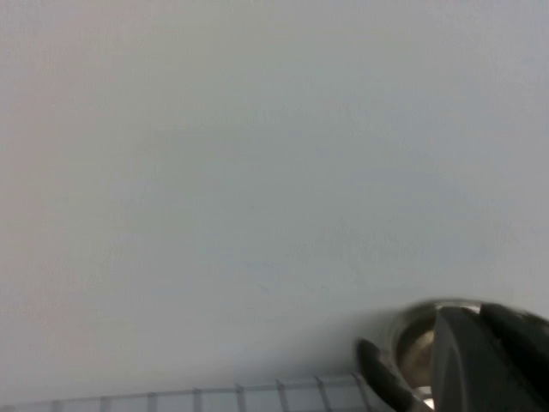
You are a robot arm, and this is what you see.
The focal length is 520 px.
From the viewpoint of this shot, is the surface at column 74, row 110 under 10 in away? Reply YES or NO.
NO
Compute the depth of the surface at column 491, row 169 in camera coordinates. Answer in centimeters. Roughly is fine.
54 cm
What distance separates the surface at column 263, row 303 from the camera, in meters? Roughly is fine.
0.58 m
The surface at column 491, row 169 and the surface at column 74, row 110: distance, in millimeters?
407 mm
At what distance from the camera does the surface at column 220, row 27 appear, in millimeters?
425 mm
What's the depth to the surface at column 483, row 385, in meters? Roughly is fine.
0.08 m
